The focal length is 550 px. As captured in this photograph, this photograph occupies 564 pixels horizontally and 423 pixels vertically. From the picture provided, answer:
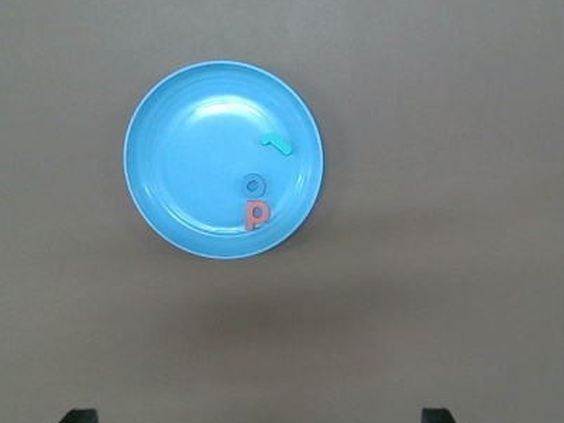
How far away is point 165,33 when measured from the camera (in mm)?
546

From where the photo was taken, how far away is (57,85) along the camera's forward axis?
1.820 ft

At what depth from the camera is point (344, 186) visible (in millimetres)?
574

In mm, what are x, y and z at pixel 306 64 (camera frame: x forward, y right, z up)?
(552, 25, 149)

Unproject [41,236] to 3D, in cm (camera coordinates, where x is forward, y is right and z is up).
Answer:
(58.3, -25.4, -2.6)

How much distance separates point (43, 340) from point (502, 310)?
50.9 centimetres

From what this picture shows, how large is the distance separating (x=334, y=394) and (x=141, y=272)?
255mm

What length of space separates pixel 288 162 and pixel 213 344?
8.58 inches

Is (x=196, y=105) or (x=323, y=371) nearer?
(x=196, y=105)

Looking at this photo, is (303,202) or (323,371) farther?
(323,371)

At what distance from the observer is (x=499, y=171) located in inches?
22.52

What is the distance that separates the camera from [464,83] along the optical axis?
1.822ft

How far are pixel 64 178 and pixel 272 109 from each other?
0.228m

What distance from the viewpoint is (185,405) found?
24.38 inches

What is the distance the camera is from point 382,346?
60.7cm

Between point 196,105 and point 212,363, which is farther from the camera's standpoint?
point 212,363

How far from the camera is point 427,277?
592 mm

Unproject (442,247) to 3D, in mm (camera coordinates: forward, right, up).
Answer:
(586, 173, -39)

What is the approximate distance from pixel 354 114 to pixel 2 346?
1.503 feet

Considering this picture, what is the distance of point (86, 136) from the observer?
56.4cm

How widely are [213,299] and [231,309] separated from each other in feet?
0.075
